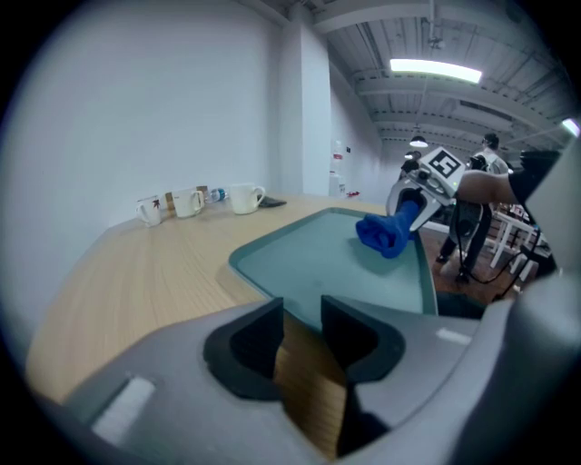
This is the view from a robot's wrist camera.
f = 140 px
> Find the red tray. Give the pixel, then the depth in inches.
Not in frame.
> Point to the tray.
[319, 263]
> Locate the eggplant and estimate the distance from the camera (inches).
Not in frame.
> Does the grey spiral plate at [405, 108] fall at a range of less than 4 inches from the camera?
Not in the image.
